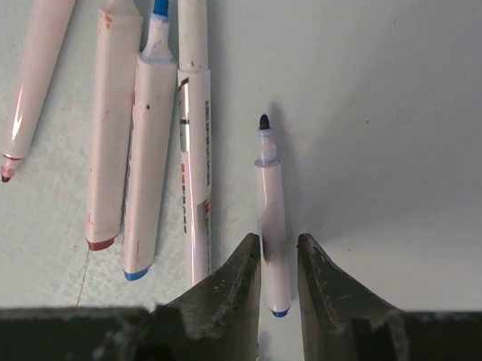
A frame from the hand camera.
Still short of the slim white red-ended pen located at (28, 112) after the jaws advance 0.015 meters straight ahead? Write 1 for yes and 0 for no.
Answer: 1
how much do we shift the wrist sideways to center the fingers on the slim white red-ended pen located at (28, 112)
Answer: Left by 0.087 meters.
